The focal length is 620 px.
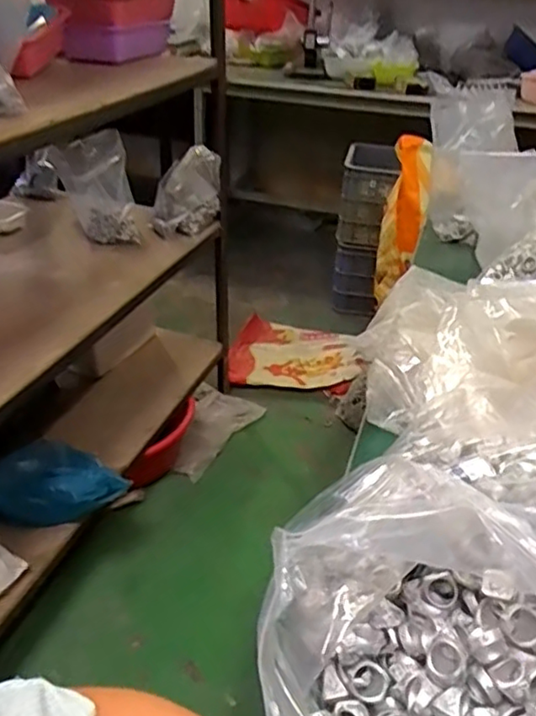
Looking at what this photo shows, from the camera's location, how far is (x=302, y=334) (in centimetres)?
212.3

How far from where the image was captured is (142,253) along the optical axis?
4.751 ft

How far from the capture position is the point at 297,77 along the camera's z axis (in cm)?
229.3

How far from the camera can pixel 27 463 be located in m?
1.24

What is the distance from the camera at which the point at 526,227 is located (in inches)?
44.53

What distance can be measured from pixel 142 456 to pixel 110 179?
0.64m

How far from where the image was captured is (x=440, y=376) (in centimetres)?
70.8

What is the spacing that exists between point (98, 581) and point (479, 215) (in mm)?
1137

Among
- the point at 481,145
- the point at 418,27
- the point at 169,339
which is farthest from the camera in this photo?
the point at 418,27

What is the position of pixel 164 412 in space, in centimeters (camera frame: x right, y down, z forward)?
(-25.6, 13.5, 152.0)

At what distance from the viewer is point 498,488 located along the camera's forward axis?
484 mm

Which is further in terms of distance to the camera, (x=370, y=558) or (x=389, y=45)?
(x=389, y=45)

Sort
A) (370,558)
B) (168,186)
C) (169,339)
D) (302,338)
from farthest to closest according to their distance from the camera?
1. (302,338)
2. (169,339)
3. (168,186)
4. (370,558)

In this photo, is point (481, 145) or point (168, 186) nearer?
point (481, 145)

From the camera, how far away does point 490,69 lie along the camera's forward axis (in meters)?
2.48

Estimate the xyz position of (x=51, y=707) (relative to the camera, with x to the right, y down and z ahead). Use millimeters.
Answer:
(-107, 174, 300)

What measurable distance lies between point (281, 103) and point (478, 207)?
1.51m

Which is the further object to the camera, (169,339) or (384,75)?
(384,75)

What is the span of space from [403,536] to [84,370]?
4.162ft

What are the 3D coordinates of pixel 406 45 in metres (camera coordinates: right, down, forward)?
(0.484, -1.089, 2.196)

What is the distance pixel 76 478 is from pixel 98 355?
0.47 meters

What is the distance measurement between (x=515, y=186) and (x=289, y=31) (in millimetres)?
1511

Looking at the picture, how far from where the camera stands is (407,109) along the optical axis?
8.286 feet
